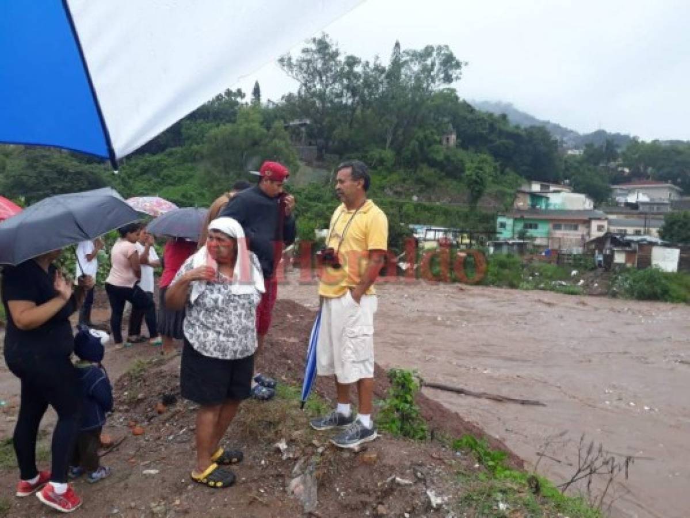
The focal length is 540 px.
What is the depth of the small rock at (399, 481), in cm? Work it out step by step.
Edges: (388, 477), (412, 484)
Real size ~ 12.3 cm
Apparent size = sqrt((412 - 388)**2 + (484 - 477)**2) = 25 px
Distance from the camera = focal length * real size / apparent size = 540 * 12.3 / 25 = 265.7 cm
